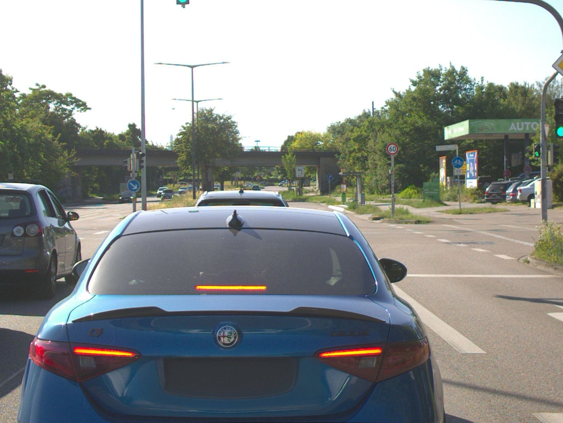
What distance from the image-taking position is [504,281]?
20049mm

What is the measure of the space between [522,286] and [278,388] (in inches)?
602

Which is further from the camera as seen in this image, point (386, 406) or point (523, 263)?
point (523, 263)

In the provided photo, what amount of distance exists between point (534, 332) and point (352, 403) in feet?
29.5

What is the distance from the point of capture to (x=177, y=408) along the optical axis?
459 centimetres

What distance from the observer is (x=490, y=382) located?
960cm

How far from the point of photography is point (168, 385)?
4.43 meters

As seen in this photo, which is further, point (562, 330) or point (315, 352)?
point (562, 330)

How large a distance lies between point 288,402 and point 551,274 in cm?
1751

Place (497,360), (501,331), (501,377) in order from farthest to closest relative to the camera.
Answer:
(501,331)
(497,360)
(501,377)

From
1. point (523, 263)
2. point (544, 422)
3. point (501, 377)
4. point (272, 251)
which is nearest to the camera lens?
point (272, 251)

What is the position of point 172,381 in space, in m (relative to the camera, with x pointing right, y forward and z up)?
(-0.40, 4.44, -0.62)

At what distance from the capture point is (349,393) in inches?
183

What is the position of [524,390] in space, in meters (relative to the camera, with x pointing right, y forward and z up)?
(1.88, 9.33, -1.38)

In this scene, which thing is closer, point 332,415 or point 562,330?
point 332,415

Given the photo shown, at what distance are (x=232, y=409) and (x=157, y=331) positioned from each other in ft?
1.35

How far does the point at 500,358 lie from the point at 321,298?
259 inches

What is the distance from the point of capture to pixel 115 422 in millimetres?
4621

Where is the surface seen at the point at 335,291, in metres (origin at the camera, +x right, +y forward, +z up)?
(0.23, 5.11, -0.33)

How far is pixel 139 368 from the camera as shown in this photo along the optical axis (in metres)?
4.62

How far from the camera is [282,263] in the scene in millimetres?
5029

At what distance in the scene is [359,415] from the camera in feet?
15.3

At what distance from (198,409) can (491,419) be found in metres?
3.76
